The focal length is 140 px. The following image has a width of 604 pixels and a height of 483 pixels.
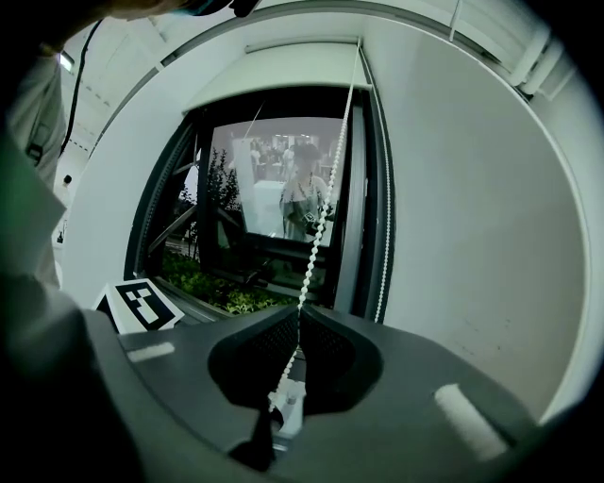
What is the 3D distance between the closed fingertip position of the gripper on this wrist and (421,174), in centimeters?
22.3

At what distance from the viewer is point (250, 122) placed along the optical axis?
48.4cm

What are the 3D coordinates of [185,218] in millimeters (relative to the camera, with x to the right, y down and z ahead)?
(-522, -87, 526)

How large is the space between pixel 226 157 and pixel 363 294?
0.709 metres

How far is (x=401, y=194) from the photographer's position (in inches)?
8.15

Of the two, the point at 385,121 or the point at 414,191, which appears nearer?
the point at 414,191

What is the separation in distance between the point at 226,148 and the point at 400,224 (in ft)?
2.314

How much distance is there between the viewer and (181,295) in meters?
0.305

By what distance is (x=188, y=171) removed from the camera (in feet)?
1.623

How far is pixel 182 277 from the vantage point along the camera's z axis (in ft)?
2.059

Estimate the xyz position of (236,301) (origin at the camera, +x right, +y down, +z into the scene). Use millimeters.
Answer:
(-333, 317, 642)

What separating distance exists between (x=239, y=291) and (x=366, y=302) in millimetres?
688

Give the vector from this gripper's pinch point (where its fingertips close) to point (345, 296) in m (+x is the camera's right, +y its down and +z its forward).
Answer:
(0.086, 0.056, 0.141)

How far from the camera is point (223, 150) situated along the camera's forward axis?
1.745ft

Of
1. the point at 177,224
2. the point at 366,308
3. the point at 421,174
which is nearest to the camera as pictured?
the point at 421,174

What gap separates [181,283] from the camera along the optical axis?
59.0 cm

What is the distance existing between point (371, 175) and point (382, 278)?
0.209 m

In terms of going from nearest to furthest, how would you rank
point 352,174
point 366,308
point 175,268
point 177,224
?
point 366,308
point 352,174
point 177,224
point 175,268

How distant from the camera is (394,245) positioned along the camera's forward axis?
0.213m

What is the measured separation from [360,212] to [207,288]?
0.852m

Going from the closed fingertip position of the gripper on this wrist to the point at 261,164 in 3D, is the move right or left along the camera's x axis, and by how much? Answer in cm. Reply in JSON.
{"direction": "left", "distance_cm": 16.2}

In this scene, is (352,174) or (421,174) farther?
(352,174)

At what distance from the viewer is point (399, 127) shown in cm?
20.2

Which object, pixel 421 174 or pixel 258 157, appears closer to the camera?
pixel 421 174

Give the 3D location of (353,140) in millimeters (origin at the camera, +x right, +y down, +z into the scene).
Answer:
(123, -240, 299)

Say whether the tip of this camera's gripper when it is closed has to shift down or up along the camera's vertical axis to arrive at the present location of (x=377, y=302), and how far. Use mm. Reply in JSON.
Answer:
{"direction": "down", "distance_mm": 49}

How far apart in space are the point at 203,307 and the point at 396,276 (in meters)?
0.422
